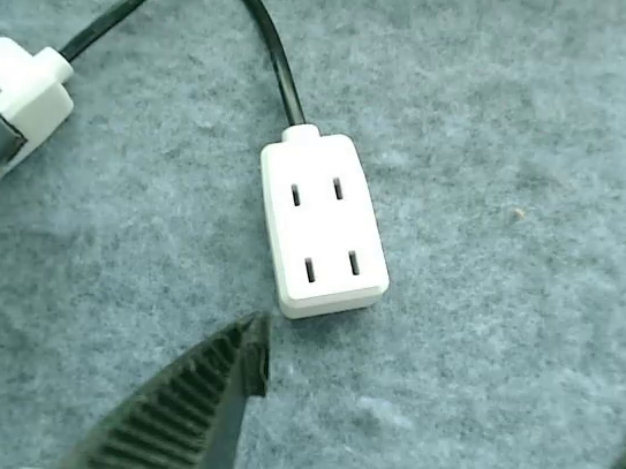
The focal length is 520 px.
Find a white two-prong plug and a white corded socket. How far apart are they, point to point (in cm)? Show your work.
White two-prong plug: at (319, 214), depth ~ 14.3 cm
White corded socket: at (17, 84), depth ~ 15.5 cm
Offset in the image plane ~ 9.7 cm
Depth offset = 15.5 - 14.3 = 1.2 cm
Straight-line distance = sqrt(offset in the image plane**2 + depth offset**2) = sqrt(9.7**2 + 1.2**2) = 9.8 cm
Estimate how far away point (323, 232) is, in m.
0.141
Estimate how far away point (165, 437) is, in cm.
8.6
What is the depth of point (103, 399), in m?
0.144
